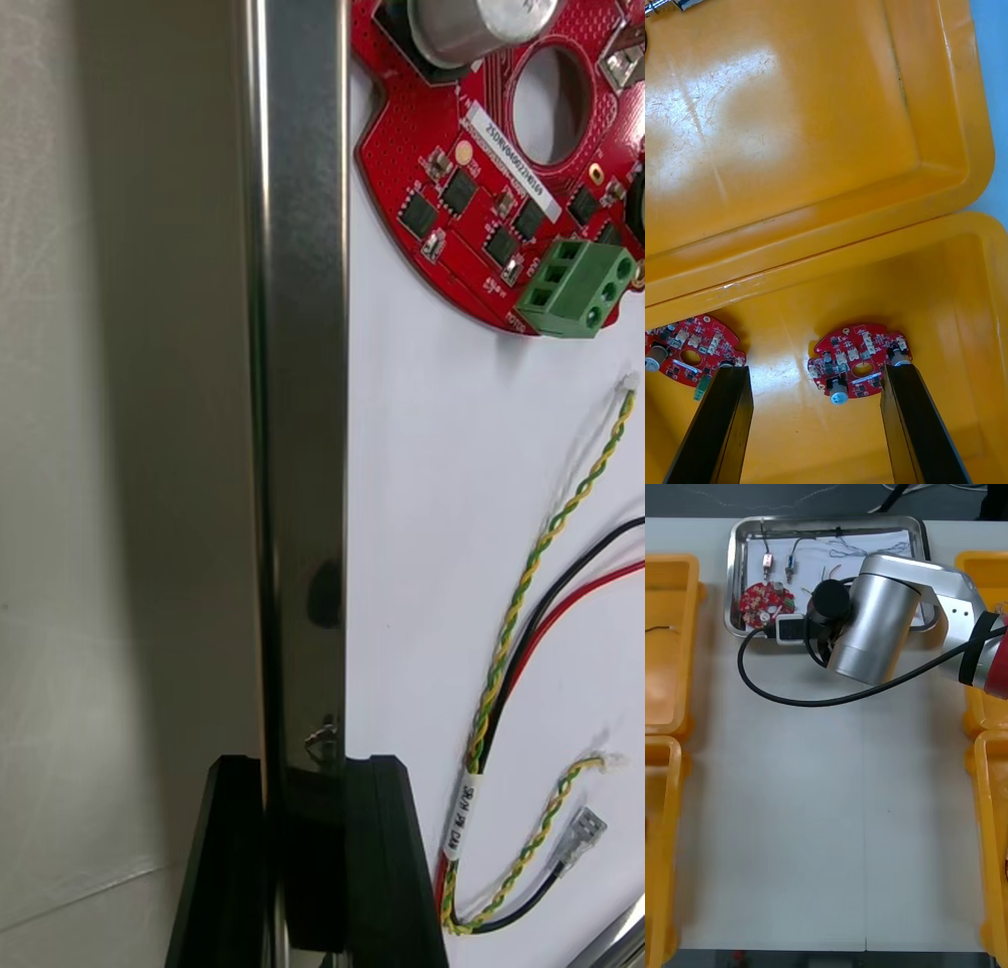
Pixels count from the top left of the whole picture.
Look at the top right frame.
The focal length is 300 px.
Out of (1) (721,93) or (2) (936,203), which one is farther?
(1) (721,93)

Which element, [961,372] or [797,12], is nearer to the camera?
[797,12]

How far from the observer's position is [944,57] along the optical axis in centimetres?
15.1

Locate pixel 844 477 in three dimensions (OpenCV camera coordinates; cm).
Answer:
(2.7, 25.8, 31.2)

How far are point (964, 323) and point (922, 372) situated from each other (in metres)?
0.07

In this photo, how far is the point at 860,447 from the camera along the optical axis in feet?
1.00

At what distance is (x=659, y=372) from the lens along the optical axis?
28.0 centimetres

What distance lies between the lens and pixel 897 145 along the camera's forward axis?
0.22 metres

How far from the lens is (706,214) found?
23.8 cm

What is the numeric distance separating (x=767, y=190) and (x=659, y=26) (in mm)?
132

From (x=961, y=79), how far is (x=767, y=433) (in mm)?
341

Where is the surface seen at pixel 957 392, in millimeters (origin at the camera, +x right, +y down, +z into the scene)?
(135, 154, 287)

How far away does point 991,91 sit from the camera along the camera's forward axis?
0.708ft

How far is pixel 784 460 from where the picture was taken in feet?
1.01

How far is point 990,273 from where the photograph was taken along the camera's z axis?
18.2cm

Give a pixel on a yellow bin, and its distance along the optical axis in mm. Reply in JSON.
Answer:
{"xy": [963, 287], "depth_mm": 229}

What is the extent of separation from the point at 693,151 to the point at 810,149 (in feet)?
0.29

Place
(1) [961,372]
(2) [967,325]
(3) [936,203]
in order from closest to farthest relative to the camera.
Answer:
(3) [936,203] → (2) [967,325] → (1) [961,372]
